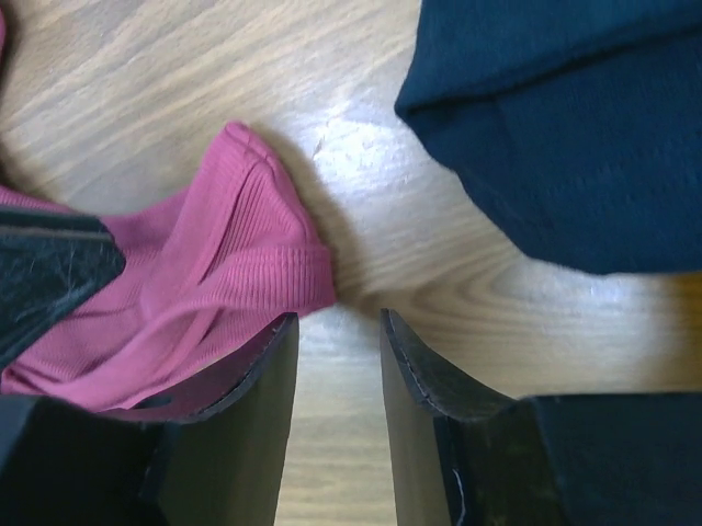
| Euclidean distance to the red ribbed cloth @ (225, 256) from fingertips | 4.7 cm |
